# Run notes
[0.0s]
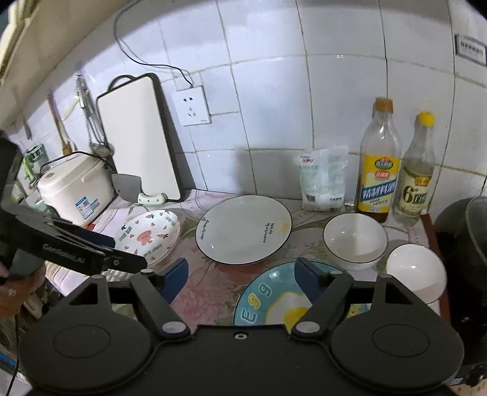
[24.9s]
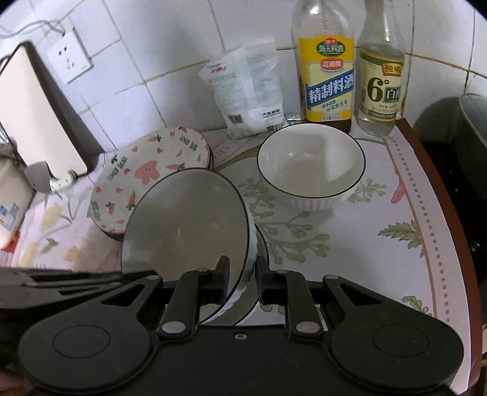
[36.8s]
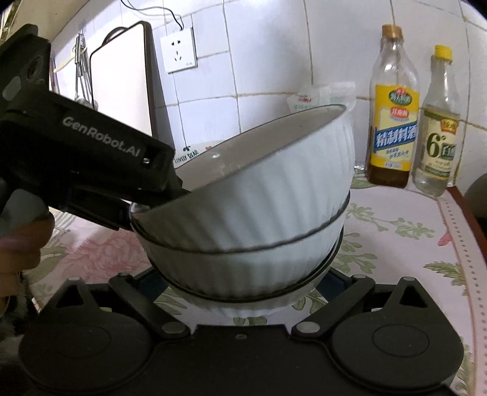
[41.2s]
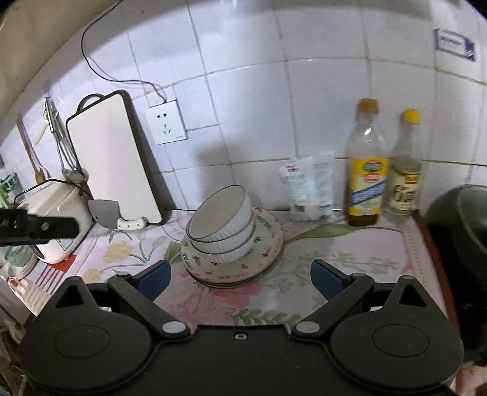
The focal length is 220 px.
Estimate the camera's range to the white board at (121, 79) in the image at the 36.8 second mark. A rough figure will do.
About 17 in.
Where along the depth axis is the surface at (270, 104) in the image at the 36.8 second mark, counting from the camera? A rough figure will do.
About 15 in.
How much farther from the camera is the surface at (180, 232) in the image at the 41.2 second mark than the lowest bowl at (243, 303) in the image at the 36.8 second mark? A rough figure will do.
18 in.
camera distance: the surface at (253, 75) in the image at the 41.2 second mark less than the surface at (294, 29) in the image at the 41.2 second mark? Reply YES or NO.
NO.
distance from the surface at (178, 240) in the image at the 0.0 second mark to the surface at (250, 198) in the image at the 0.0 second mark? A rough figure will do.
About 8 in.
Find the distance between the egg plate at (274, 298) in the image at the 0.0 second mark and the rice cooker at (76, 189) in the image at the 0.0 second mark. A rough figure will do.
About 25 in.
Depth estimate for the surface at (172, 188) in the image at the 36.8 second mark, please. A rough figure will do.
About 4 in.
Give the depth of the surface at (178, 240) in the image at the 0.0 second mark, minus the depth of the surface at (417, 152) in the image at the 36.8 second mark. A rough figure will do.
9 in.
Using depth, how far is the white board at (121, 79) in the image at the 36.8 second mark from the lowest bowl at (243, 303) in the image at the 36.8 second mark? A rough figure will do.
About 23 in.
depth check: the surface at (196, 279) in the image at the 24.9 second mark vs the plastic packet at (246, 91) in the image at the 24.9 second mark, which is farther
The plastic packet at (246, 91) in the image at the 24.9 second mark.
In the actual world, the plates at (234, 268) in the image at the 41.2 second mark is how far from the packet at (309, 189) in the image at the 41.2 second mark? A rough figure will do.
About 8 in.
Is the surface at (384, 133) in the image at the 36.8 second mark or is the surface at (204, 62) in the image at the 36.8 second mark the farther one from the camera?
The surface at (204, 62) in the image at the 36.8 second mark.
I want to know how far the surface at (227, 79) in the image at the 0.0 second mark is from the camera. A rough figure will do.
About 16 in.
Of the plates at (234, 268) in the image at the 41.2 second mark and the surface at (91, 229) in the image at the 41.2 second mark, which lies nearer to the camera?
The plates at (234, 268) in the image at the 41.2 second mark.
